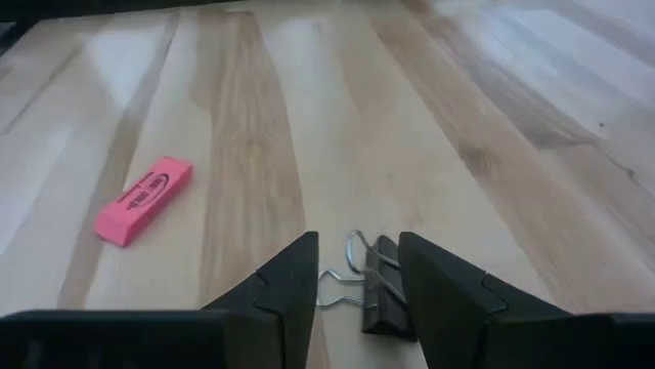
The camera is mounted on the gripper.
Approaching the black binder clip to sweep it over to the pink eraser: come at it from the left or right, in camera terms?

Right

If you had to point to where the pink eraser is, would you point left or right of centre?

Left

